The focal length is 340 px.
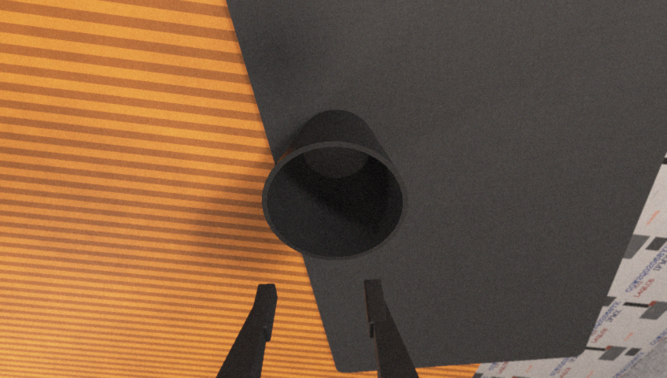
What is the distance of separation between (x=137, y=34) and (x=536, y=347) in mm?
496

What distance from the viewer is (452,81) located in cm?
22.7

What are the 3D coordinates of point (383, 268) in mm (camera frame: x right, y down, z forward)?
(49, 77, 326)

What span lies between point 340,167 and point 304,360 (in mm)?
286

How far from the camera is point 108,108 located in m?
0.246

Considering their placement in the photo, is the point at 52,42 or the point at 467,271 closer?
the point at 52,42

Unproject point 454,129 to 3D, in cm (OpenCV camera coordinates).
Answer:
(8.9, -4.4, 24.6)

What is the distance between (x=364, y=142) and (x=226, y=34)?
0.121m

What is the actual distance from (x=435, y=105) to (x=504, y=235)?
0.471 ft

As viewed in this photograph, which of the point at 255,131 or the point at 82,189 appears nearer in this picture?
the point at 255,131

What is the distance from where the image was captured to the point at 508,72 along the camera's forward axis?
224 mm

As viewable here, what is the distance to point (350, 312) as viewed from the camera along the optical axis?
36.4cm

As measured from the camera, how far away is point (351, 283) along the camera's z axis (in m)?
0.338

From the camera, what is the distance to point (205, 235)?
0.311 meters

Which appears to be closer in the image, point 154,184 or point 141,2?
point 141,2

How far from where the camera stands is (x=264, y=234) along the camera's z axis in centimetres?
30.9

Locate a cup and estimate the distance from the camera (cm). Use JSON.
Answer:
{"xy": [335, 190], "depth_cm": 25.5}

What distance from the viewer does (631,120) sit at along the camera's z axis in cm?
24.0
